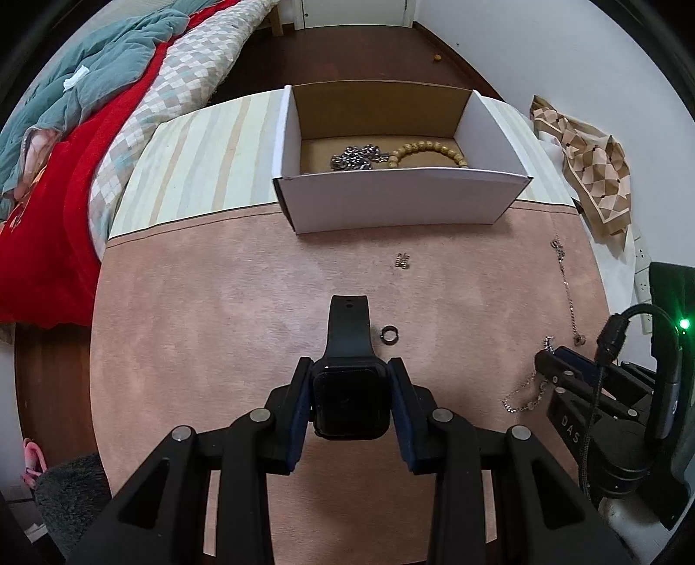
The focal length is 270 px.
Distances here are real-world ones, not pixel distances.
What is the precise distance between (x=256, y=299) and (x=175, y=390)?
10.5 centimetres

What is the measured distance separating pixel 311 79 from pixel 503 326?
52.86 inches

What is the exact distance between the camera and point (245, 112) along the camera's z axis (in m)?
0.263

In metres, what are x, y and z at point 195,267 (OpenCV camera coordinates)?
(-0.133, -0.023, 0.203)

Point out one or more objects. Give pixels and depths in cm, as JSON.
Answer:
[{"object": "pink counter", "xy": [243, 313], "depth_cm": 19.2}, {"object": "black smartwatch", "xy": [349, 399], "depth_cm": 10.3}, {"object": "white box", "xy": [400, 208], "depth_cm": 18.8}]

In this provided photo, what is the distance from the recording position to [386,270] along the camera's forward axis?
202 millimetres

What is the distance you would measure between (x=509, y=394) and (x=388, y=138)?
26.6 centimetres

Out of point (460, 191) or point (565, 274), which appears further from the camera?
point (565, 274)

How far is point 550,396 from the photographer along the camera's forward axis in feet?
0.561

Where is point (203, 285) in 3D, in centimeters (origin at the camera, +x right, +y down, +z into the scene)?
(-12.2, -0.8, 19.8)

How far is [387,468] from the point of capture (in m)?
0.160

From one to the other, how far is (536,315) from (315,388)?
0.200 m

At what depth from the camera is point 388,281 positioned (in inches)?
7.85

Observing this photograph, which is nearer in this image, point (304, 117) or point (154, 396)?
point (154, 396)

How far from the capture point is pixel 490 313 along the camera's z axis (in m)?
0.193

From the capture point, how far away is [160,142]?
25.3cm

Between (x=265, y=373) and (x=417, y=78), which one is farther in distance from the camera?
(x=417, y=78)

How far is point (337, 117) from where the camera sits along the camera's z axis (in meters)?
0.218
